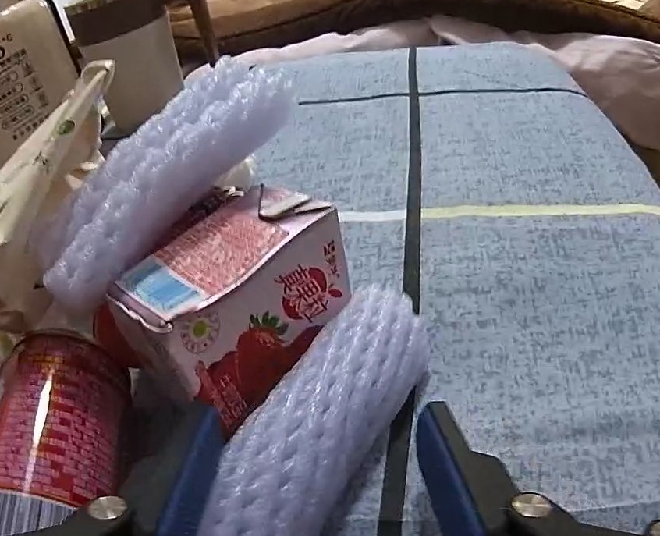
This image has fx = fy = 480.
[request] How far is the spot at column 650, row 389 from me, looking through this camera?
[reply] 13.1 cm.
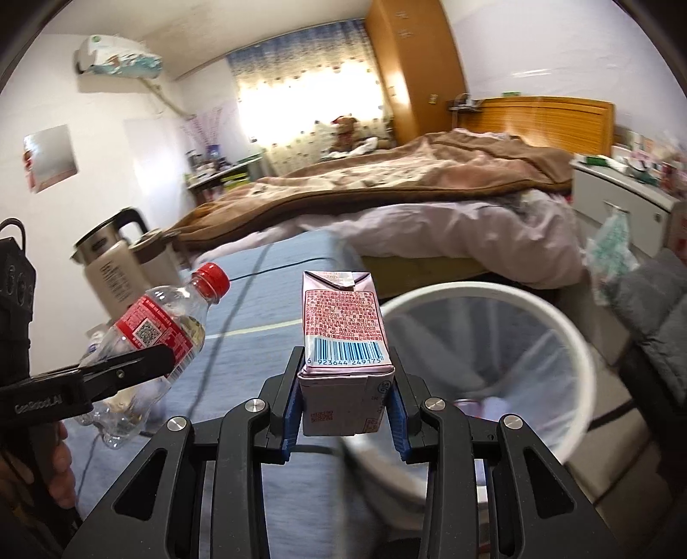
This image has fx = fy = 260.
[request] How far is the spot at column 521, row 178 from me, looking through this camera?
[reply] 65.2 cm.
